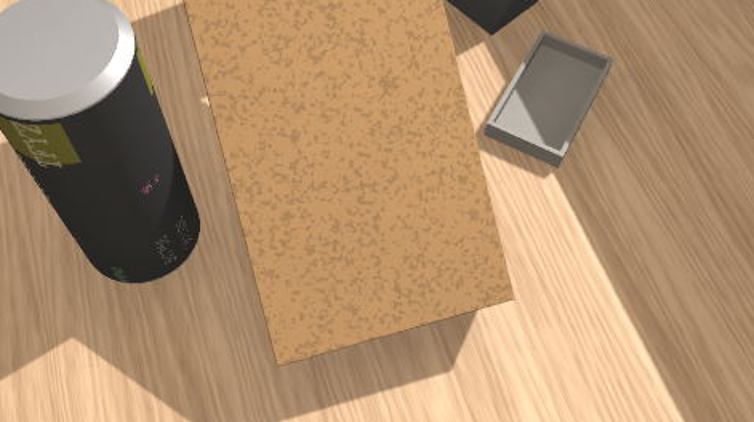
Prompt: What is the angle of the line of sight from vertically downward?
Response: 29 degrees

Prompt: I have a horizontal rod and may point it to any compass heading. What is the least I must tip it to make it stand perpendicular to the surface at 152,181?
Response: 0 degrees

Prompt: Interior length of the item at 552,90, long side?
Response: 0.06 metres

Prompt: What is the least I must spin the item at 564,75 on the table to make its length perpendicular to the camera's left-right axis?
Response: 27 degrees

